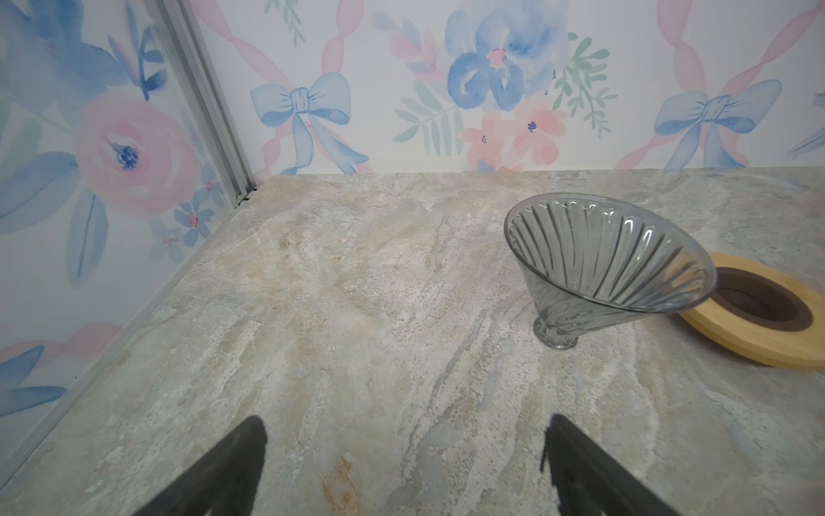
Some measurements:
Q: How far do I shift left or right to line up with the round wooden collar near (749, 317)? Report lengths in meters. Just the number. Positive means right.
A: +0.241
Q: Please tell me the depth of the round wooden collar near (749, 317) as seen from the camera. Report lengths in meters. Just the number.
A: 0.201
